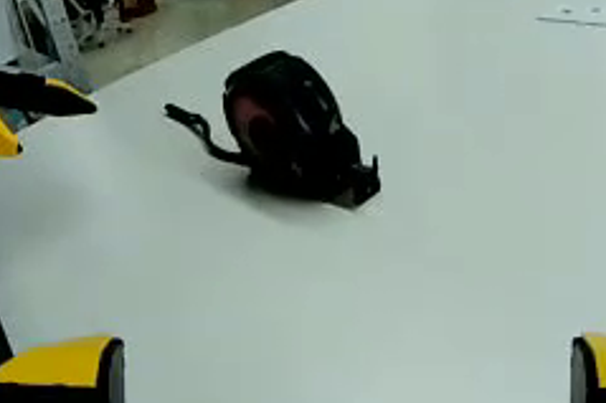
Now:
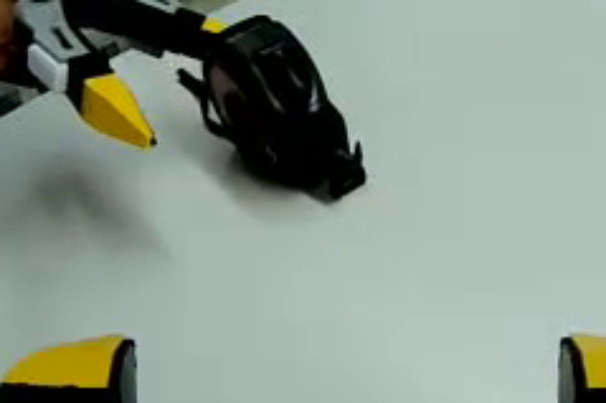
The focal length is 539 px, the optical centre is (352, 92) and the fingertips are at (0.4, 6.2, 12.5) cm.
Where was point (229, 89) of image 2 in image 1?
[256, 115]
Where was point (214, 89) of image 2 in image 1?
[234, 117]
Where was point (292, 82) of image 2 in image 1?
[320, 106]
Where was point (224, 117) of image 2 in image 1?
[244, 142]
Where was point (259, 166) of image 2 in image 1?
[278, 183]
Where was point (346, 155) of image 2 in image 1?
[362, 169]
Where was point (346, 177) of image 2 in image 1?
[366, 186]
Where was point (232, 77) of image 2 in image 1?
[260, 104]
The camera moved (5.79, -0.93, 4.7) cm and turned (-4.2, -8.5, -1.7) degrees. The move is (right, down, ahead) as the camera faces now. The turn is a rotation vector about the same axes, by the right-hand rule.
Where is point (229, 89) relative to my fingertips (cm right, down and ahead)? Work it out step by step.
In image 1: (256, 115)
Lens distortion: small
Without the rotation = (256, 115) rotated by (4.2, 8.5, 1.7) degrees = (337, 74)
Parallax in x = 337 - 229 = 108 px
Pixels from centre = 337 - 352 = -15 px
Depth = (focal length * move right - pixels from centre * move ahead) / parallax = (539 * 5.79 - (-15) * 4.7) / 108 = (3120.81 - (-70.5)) / 108 = 3191.31 / 108 = 29.5 cm
Right of the camera = (x - centre x) * depth / focal length = (229 - 352) * 29.5 / 539 = -6.7 cm
Down from the camera = (y - centre y) * depth / focal length = (89 - 92) * 29.5 / 539 = -0.2 cm
Offset = (right, down, depth) - fingertips = (-6.7, -0.2, 29.5) - (0.4, 6.2, 12.5) = (-7.1, -6.4, 17.0) cm
Between the fingers? no
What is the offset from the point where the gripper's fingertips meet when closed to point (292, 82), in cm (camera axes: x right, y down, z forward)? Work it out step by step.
In image 1: (320, 106)
Lens distortion: small
Without the rotation = (320, 106) rotated by (4.2, 8.5, 1.7) degrees = (400, 67)
Parallax in x = 400 - 292 = 108 px
Pixels from centre = 400 - 352 = 48 px
Depth = (focal length * move right - pixels from centre * move ahead) / parallax = (539 * 5.79 - 48 * 4.7) / 108 = (3120.81 - 225.6) / 108 = 2895.21 / 108 = 26.8 cm
Right of the camera = (x - centre x) * depth / focal length = (292 - 352) * 26.8 / 539 = -3.0 cm
Down from the camera = (y - centre y) * depth / focal length = (82 - 92) * 26.8 / 539 = -0.5 cm
Offset = (right, down, depth) - fingertips = (-3.0, -0.5, 26.8) - (0.4, 6.2, 12.5) = (-3.4, -6.7, 14.3) cm
Between the fingers? no
